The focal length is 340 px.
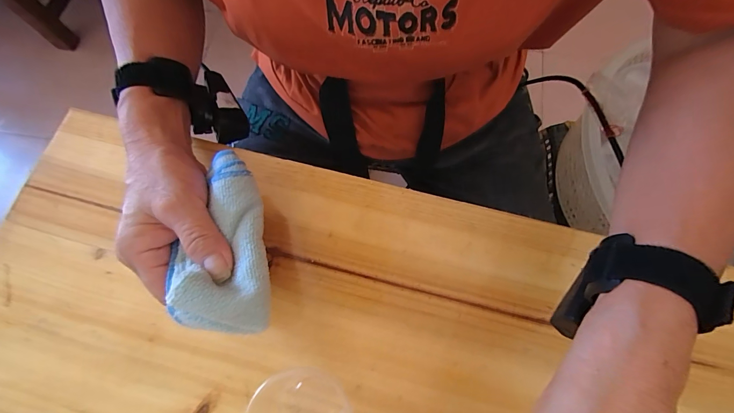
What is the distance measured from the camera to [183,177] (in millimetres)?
235

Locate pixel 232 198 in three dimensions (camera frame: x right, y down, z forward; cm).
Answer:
(-9.3, -0.6, 23.7)

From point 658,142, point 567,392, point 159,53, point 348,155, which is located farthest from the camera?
point 348,155

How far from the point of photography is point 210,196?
245 mm

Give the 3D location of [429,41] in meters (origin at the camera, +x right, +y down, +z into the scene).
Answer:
(0.043, -0.115, 0.239)

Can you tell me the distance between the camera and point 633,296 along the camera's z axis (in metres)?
0.166

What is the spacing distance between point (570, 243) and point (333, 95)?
0.261 meters

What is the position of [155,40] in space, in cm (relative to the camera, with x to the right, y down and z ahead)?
(-17.4, -13.7, 28.2)

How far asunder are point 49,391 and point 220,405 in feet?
0.428

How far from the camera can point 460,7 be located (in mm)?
213

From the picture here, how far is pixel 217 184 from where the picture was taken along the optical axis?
23.9cm

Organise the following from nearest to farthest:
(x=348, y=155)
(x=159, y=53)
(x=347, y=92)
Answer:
(x=159, y=53) < (x=347, y=92) < (x=348, y=155)

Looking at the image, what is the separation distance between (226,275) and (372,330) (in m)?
0.124

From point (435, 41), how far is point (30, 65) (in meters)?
1.572

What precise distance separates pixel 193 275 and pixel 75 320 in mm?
166

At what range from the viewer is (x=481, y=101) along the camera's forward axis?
1.207 ft

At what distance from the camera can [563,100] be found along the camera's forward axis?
1.849 feet

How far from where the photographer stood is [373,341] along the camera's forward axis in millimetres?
275

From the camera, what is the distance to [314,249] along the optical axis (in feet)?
0.976

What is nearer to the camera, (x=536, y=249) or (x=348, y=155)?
(x=536, y=249)

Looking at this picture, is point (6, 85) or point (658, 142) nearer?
point (658, 142)

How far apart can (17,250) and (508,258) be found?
1.388 ft
